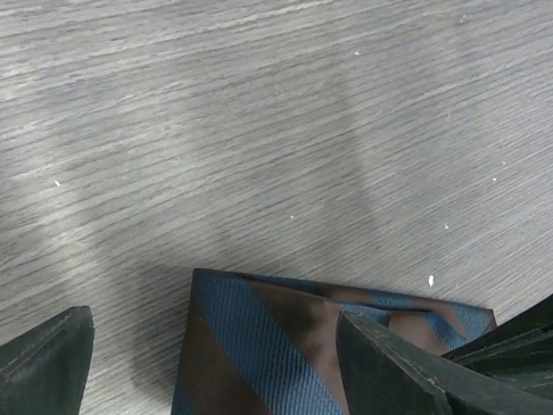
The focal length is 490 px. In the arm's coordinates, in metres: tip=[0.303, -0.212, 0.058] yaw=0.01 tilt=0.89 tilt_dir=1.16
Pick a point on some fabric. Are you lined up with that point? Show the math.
Fabric: pixel (258, 392)
Going straight down, the gripper lands at: (160, 297)
Gap right in the picture ≈ 0.016 m
Gap up in the picture ≈ -0.025 m
Picture right, in the arm's axes = (cos(yaw), sin(yaw)) = (cos(0.01), sin(0.01)) = (1.000, 0.010)
Picture up, in the arm's axes = (-sin(yaw), cos(yaw)) = (-0.010, 1.000)
Move = gap right × picture right + gap up × picture up = 0.016 × (1.000, 0.010) + (-0.025) × (-0.010, 1.000) = (0.016, -0.025) m
New position = tip + move = (0.303, -0.212) + (0.016, -0.025) = (0.319, -0.237) m
Distance to move = √(0.016² + (-0.025)²) = 0.030 m
Lined up (within 0.02 m)? 0.030 ≥ 0.02, so no
